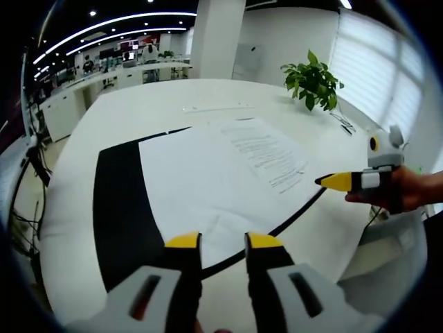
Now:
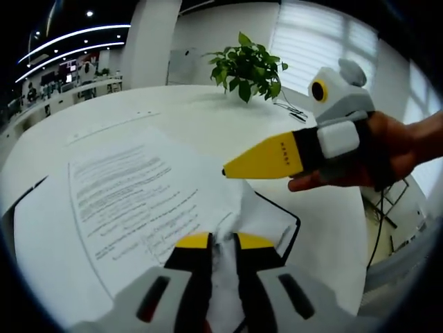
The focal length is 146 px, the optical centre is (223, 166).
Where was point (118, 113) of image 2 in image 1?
[221, 99]
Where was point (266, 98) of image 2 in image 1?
[324, 109]
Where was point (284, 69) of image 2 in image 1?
[341, 87]
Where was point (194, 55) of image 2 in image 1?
[260, 53]
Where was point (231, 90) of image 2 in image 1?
[300, 98]
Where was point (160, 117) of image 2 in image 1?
[257, 111]
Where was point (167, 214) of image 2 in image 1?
[281, 158]
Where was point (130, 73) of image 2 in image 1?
[199, 60]
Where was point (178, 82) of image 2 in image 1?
[244, 75]
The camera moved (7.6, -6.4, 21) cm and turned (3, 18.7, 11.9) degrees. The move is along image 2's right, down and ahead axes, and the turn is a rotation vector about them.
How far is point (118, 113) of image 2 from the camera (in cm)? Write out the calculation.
Same point in image 1: (221, 99)
Lens distortion: too large to triangulate
Estimated depth ~ 34.7 cm
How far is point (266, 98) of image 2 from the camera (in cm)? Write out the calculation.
Same point in image 1: (324, 109)
Lens distortion: too large to triangulate
Estimated depth ~ 69.9 cm
